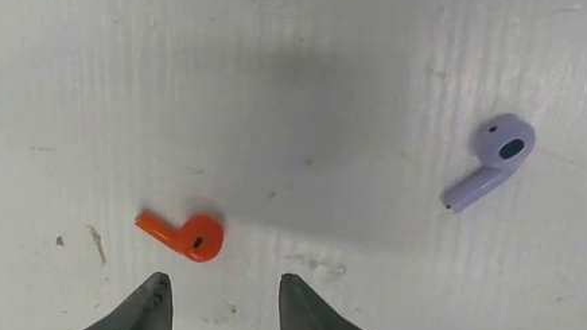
Measured at the fingertips, my distance to the lilac earbud at column 505, row 139 is 87 mm.
